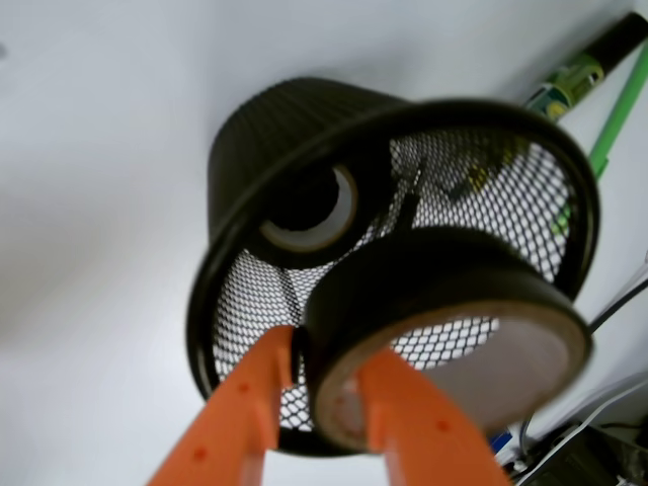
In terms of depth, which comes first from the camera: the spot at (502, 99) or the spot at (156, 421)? It looks like the spot at (502, 99) is nearer.
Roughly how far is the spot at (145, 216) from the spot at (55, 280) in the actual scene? That's roughly 0.048 meters.
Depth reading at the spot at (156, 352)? 0.181 meters or so.
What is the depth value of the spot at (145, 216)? 0.146 meters, roughly.
